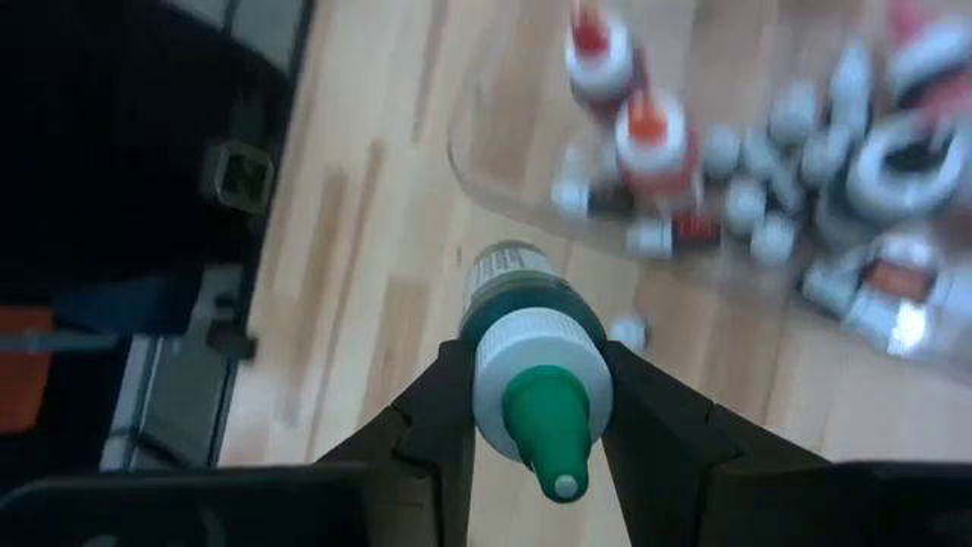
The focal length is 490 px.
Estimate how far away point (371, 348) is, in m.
0.37
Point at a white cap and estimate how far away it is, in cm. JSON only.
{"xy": [775, 236], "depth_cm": 22.1}
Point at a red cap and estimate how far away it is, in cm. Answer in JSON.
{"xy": [588, 31], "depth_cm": 19.7}
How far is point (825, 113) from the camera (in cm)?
25.3
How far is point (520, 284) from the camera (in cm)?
11.0
